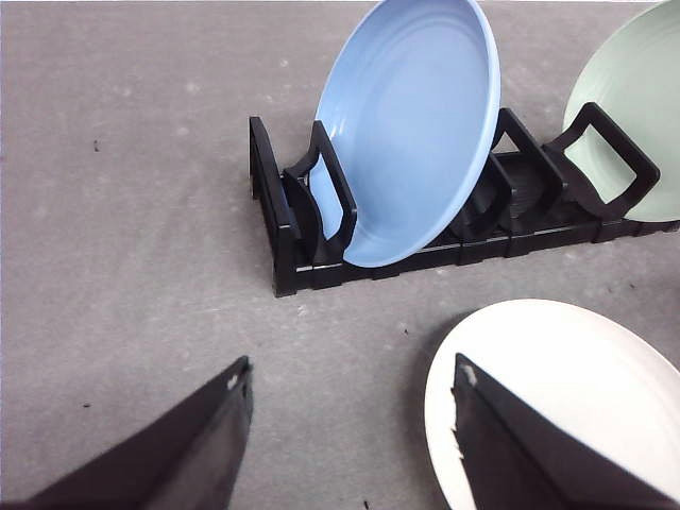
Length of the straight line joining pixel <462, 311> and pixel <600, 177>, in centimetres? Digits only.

21.5

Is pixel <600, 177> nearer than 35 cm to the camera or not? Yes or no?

No.

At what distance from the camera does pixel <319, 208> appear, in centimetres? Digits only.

40.2

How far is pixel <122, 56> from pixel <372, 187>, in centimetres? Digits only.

34.9

